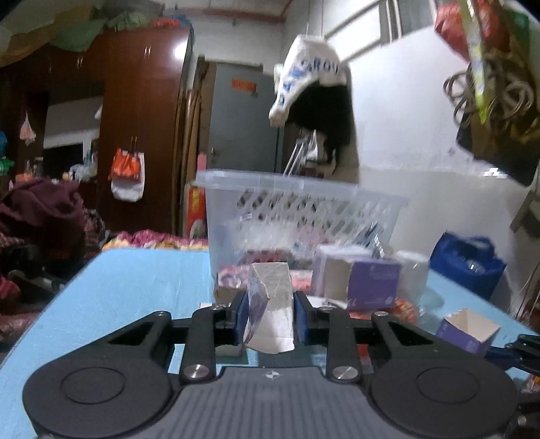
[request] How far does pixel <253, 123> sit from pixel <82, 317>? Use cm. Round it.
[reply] 267 centimetres
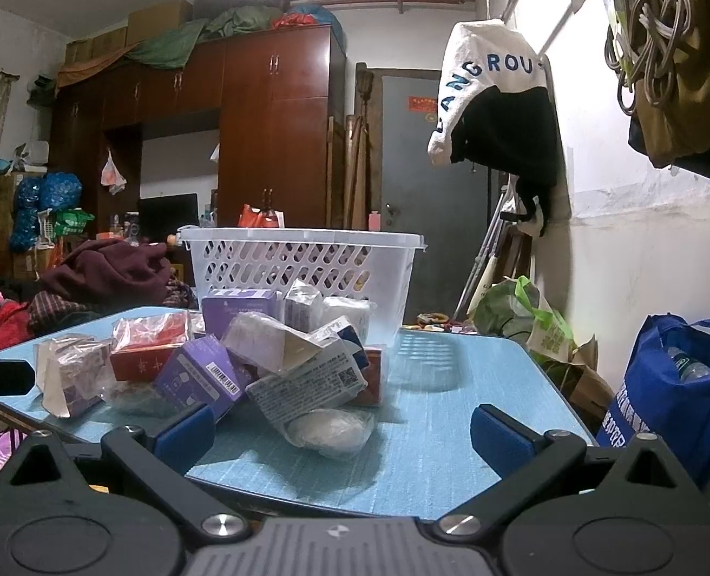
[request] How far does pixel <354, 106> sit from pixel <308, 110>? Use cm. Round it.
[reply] 60 centimetres
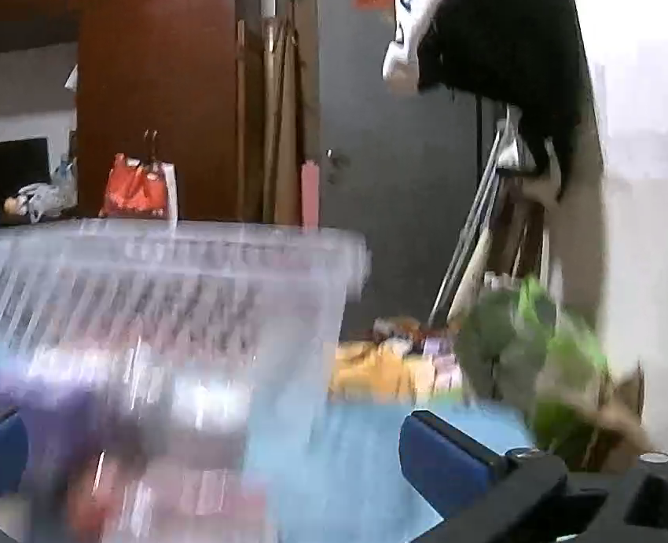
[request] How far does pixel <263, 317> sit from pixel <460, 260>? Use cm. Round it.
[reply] 169 centimetres
